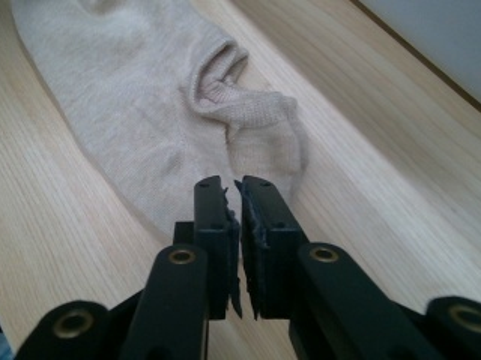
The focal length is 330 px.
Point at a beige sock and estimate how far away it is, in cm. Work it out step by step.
Position in the image: (139, 63)
Edge pixels: (91, 156), (221, 30)
Apparent span = sqrt((221 - 91)**2 + (156 - 30)**2) = 181 px
Real span ~ 9.1 cm
Depth = focal length * real span / apparent span = 330 * 9.1 / 181 = 16.6 cm
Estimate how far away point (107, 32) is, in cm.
17.3
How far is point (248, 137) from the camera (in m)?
0.148
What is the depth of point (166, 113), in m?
0.157
